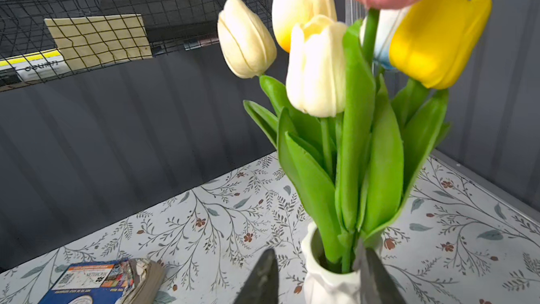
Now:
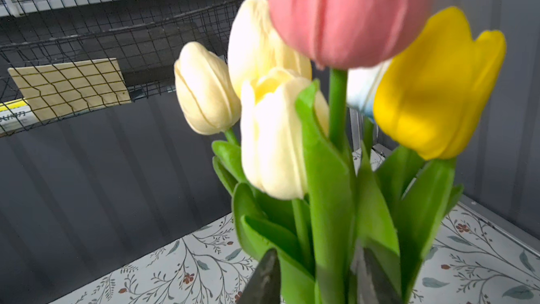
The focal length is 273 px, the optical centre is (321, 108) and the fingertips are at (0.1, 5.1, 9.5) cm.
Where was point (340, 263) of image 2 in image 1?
[358, 167]
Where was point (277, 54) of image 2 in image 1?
[314, 6]
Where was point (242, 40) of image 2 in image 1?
out of view
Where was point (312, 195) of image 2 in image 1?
[347, 107]
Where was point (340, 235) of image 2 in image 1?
[362, 141]
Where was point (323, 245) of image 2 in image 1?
[350, 148]
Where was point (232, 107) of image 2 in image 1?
[267, 54]
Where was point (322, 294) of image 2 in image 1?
[343, 193]
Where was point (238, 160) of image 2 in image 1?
[281, 90]
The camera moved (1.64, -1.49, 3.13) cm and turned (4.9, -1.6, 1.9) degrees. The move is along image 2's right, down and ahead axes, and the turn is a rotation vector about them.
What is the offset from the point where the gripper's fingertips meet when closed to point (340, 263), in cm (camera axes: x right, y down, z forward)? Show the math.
Match in image 1: (358, 167)
Lens distortion: small
Corrected for the turn = (358, 167) rotated by (-4.9, 1.6, -1.9) degrees = (369, 191)
Disparity in y = 191 − 263 = -72 px
Pixels from centre = 191 − 108 = 83 px
Depth = (focal length × move down − pixels from centre × move ahead) ÷ disparity = (273 × (-1.49) − 83 × 3.13) ÷ (-72) = (-406.77 − 259.79) ÷ (-72) = -666.56 ÷ (-72) = 9.3 cm
Right of the camera ≈ 0.7 cm
Down from the camera ≈ 4.9 cm
Offset = (right, down, depth) − fingertips = (0.7, 4.9, 9.3) − (0.1, 5.1, 9.5) = (0.6, -0.2, -0.2) cm
Is that point where the fingertips would close? yes
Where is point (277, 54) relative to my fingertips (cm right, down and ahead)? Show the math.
Match in image 1: (314, 6)
Lens distortion: small
Corrected for the turn = (314, 6) rotated by (-4.9, 1.6, -1.9) degrees = (319, 32)
Disparity in x = 319 − 277 = 42 px
Pixels from centre = 319 − 321 = -2 px
Depth = (focal length × move right − pixels from centre × move ahead) ÷ disparity = (273 × 1.64 − (-2) × 3.13) ÷ 42 = (447.72 − (-6.26)) ÷ 42 = 453.98 ÷ 42 = 10.8 cm
Right of the camera = (x − centre x) × depth ÷ focal length = (277 − 321) × 10.8 ÷ 273 = -1.7 cm
Down from the camera = (y − centre y) × depth ÷ focal length = (54 − 108) × 10.8 ÷ 273 = -2.1 cm
Offset = (right, down, depth) − fingertips = (-1.7, -2.1, 10.8) − (0.1, 5.1, 9.5) = (-1.8, -7.2, 1.3) cm
Is that point where the fingertips would close? no
